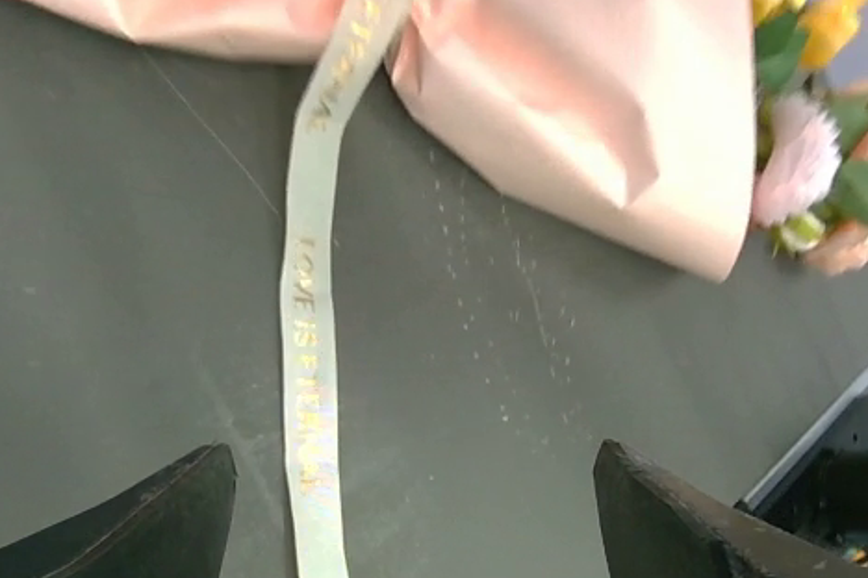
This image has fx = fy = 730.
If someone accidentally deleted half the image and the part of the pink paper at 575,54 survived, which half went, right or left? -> left
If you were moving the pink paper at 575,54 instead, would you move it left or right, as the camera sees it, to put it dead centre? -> left
